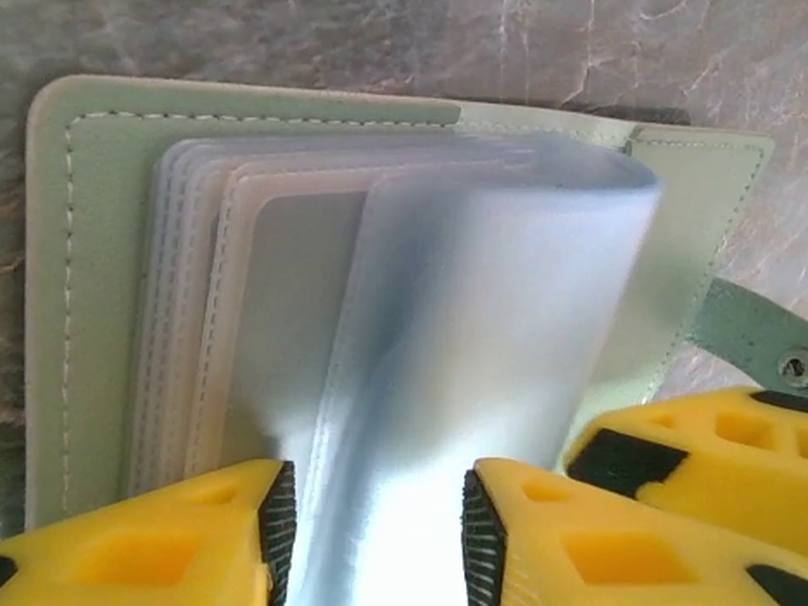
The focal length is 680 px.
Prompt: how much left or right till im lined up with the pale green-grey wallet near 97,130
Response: 2.9 cm left.

